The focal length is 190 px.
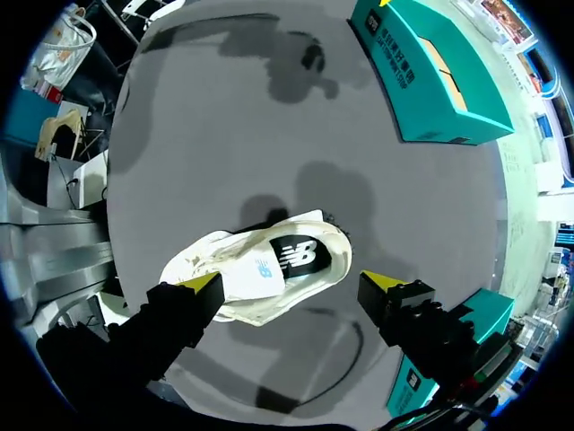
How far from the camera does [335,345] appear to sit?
279 mm

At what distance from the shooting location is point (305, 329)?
27.9 cm

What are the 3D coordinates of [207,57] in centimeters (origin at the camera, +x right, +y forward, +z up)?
(-17.9, 28.3, 32.0)

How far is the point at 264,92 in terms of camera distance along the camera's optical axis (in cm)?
28.5

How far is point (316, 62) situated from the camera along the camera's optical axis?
289 mm

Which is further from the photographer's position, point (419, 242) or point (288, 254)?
point (419, 242)

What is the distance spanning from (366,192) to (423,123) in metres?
0.151

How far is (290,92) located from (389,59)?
8.05 inches

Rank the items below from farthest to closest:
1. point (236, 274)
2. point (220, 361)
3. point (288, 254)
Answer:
1. point (220, 361)
2. point (288, 254)
3. point (236, 274)

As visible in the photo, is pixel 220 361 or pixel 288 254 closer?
pixel 288 254

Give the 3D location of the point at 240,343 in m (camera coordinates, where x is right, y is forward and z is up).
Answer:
(-0.092, 0.274, -0.250)

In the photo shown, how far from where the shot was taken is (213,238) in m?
0.260

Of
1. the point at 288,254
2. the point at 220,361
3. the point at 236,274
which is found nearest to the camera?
the point at 236,274

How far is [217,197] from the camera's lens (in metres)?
0.279

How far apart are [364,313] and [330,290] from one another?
87 mm

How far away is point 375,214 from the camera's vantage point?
28.6 centimetres

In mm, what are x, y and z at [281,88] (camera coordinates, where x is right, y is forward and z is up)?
(-18, 286, 206)

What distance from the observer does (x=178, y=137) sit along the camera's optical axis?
278 mm

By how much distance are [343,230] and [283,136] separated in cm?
17.1

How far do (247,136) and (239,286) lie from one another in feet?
0.719

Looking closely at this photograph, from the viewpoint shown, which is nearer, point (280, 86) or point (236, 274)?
point (236, 274)

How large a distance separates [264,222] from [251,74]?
268mm

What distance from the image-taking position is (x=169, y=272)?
219mm
